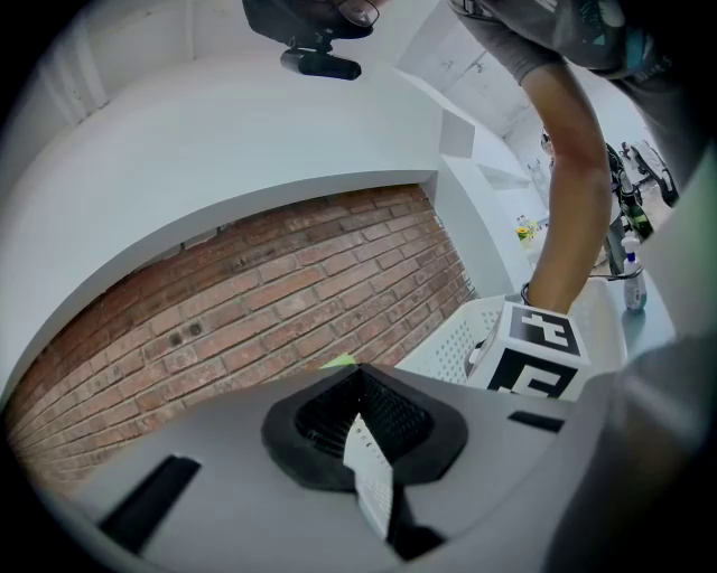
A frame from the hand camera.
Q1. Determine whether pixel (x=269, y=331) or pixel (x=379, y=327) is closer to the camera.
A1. pixel (x=269, y=331)

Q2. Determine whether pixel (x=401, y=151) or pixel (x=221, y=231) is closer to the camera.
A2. pixel (x=221, y=231)

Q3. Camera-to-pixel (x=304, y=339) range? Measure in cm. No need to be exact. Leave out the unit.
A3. 45

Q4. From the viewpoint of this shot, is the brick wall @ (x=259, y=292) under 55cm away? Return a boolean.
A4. true

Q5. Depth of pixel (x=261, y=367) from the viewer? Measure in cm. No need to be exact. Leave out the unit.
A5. 39

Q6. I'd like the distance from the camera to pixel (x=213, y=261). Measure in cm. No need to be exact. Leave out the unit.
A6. 39

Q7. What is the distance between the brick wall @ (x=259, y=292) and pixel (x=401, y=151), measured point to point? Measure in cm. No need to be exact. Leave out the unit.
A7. 74

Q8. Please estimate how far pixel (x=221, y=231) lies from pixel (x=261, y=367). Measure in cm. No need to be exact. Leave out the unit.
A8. 41

